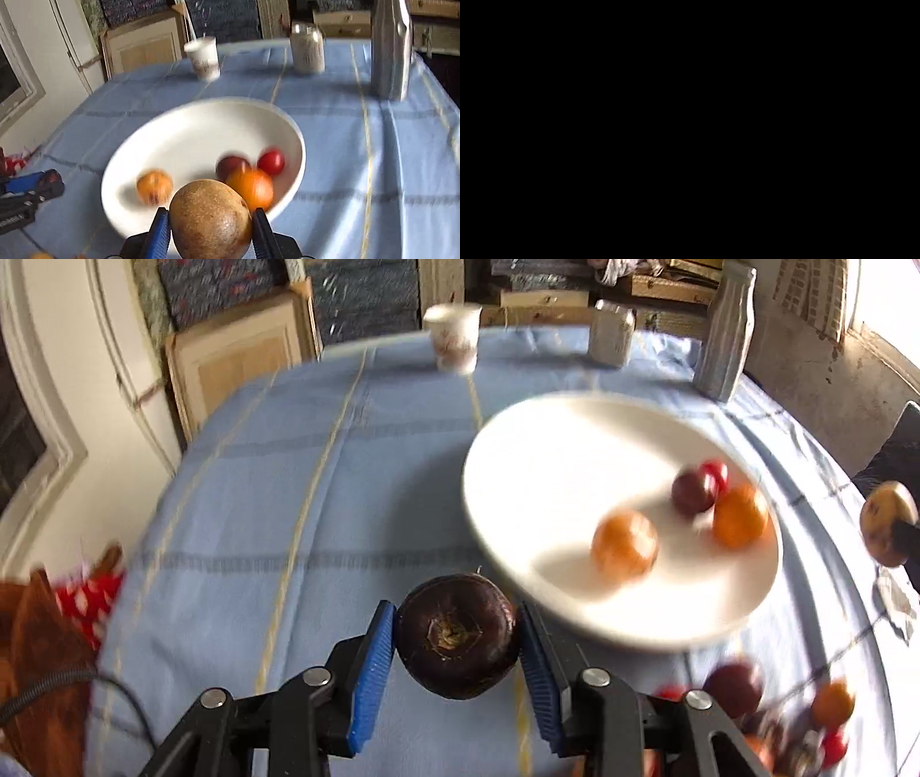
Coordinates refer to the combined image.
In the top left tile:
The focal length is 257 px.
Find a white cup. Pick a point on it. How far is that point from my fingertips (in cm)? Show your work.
Where the fingertips would meet: pixel (213, 220), depth: about 12.9 cm
White cup: pixel (204, 58), depth: about 52.4 cm
Ahead = object depth - fingertip depth = 52.4 - 12.9 = 39.5 cm
Right of the fingertips: about -1.6 cm
Down from the fingertips: about -23.1 cm
Distance = sqrt(ahead^2 + right^2 + down^2) = sqrt(39.5^2 + (-1.6)^2 + (-23.1)^2) = 45.8 cm
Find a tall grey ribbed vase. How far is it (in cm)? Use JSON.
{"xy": [391, 37], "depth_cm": 28.3}
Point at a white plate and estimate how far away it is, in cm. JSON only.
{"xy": [169, 133], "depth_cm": 39.5}
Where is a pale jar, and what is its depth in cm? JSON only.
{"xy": [308, 49], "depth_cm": 42.6}
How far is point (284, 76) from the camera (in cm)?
48.3
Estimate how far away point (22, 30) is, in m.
1.044
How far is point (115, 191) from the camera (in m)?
0.310
